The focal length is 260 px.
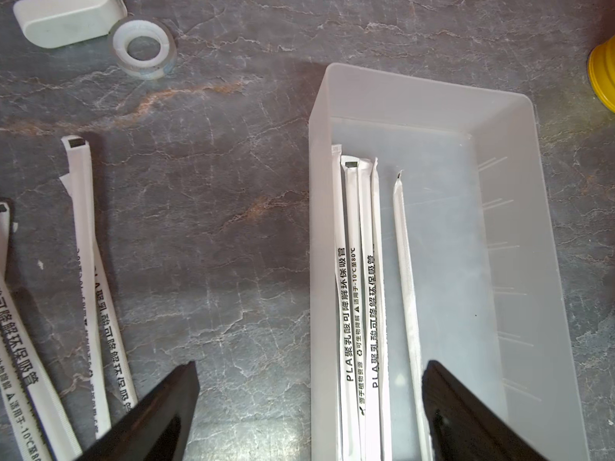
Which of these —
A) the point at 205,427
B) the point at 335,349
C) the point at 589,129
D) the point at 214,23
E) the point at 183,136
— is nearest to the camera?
the point at 335,349

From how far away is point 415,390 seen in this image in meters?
0.20

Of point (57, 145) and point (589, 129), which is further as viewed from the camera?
point (589, 129)

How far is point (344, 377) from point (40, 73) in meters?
0.30

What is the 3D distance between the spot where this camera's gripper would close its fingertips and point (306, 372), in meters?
0.11

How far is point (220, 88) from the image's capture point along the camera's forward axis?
214 mm

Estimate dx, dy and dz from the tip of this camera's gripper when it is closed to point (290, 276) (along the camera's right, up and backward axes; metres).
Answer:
(-0.013, 0.016, -0.106)

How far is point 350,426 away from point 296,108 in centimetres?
23.7

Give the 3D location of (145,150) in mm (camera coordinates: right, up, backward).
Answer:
(-122, 57, -194)

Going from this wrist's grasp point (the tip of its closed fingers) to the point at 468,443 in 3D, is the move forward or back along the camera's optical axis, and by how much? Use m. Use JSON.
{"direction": "back", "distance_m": 0.027}

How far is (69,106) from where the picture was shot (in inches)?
7.42

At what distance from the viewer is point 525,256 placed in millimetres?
205

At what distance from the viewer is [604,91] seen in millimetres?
304

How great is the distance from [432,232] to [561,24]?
0.33 meters

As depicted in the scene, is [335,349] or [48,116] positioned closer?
[335,349]

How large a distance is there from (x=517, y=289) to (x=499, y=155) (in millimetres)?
108

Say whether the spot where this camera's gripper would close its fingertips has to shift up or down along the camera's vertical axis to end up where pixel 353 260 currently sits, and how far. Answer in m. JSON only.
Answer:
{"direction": "up", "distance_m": 0.028}

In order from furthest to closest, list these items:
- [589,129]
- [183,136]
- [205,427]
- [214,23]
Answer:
1. [589,129]
2. [214,23]
3. [183,136]
4. [205,427]

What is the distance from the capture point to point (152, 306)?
179mm

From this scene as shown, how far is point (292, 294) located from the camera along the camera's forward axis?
199 mm

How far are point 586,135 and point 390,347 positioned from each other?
330 millimetres

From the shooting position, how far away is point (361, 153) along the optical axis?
0.23 meters

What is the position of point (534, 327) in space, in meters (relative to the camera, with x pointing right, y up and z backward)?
(0.174, -0.069, -0.198)

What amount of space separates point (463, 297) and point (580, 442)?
103 millimetres

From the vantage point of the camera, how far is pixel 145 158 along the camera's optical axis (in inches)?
7.63

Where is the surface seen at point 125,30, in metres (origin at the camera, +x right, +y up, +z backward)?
(-0.141, 0.146, -0.199)

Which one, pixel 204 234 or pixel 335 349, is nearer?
pixel 335 349
